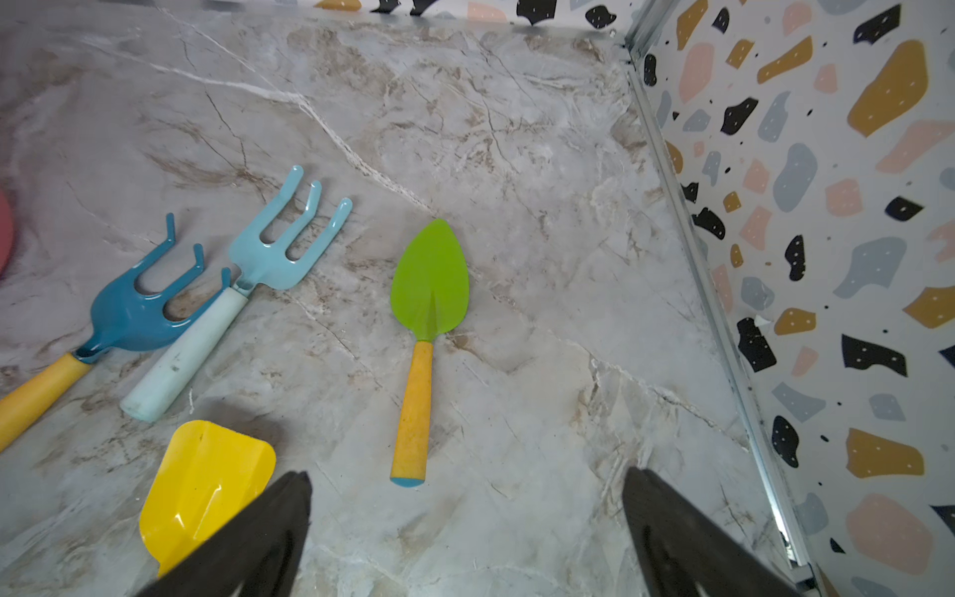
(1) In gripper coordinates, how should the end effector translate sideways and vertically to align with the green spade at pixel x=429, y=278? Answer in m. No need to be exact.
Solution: Go 0.04 m to the left and 0.04 m down.
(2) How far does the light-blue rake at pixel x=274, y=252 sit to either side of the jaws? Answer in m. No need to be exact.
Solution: About 0.18 m to the left, I think.
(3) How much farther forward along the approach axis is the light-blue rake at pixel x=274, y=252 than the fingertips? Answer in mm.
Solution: About 217 mm, forward only.
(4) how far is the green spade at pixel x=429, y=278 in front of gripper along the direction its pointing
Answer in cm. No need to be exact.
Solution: Something like 22 cm.
